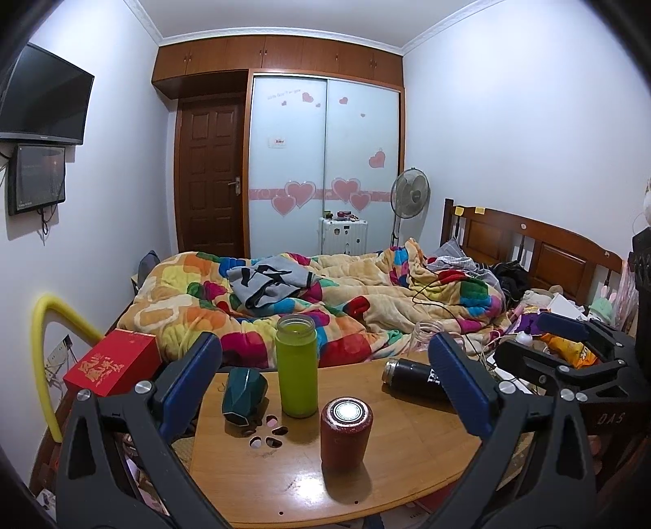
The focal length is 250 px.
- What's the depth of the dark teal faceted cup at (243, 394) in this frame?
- about 34.4cm
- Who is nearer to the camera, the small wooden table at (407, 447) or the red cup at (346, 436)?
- the red cup
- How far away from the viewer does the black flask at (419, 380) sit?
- about 39.8cm
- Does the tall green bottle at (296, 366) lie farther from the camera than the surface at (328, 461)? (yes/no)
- yes
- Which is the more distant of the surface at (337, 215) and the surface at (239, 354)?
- the surface at (337, 215)
